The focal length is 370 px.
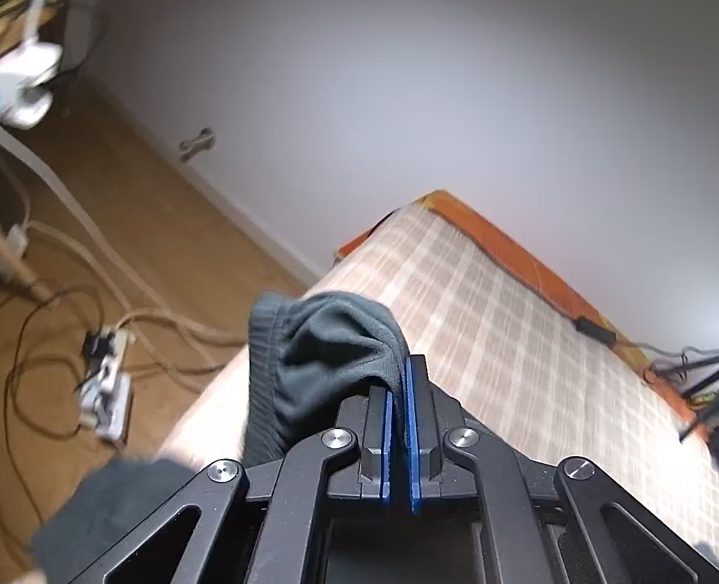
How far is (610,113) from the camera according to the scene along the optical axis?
323mm

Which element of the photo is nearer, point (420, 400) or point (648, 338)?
point (420, 400)

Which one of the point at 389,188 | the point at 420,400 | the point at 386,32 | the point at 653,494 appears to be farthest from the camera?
the point at 389,188

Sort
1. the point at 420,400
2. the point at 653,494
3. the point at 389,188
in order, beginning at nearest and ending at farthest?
1. the point at 420,400
2. the point at 653,494
3. the point at 389,188

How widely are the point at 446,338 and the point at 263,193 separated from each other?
1.593 ft

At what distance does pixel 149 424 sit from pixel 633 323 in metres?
0.722

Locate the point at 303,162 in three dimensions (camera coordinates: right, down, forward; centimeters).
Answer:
(-9.4, -21.1, 57.4)

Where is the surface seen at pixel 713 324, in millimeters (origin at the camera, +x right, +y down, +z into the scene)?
(536, 63, 366)

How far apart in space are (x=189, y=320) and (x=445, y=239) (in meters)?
0.417

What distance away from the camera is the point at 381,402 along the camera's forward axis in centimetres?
10.0

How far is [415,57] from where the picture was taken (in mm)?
403

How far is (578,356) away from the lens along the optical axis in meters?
0.352

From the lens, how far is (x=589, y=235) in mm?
421

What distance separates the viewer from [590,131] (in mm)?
349

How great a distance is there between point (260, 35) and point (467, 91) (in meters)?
0.354

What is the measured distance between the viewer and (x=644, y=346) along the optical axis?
453 mm

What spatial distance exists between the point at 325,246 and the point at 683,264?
58.4 centimetres

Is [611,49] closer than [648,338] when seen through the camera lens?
Yes

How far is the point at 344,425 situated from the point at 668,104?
1.568ft

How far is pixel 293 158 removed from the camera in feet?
1.901

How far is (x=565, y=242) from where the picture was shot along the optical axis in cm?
44.6

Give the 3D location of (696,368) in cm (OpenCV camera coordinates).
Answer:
(52.9, 13.7, 39.3)
